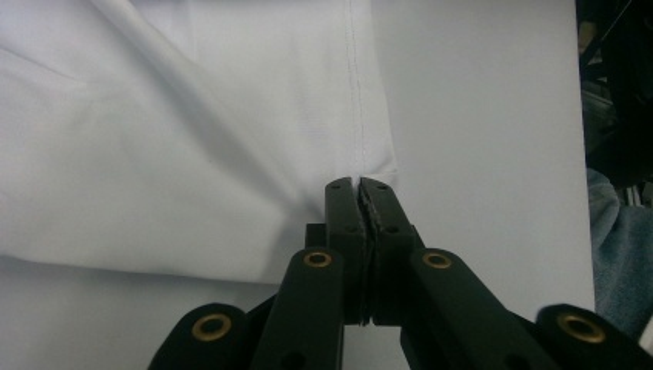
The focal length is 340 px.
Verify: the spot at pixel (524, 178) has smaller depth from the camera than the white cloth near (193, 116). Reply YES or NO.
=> NO
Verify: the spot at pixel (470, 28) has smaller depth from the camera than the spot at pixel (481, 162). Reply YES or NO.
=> NO
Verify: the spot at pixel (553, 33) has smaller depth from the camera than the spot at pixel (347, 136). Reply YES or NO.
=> NO
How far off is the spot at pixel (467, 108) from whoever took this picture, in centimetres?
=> 15.0
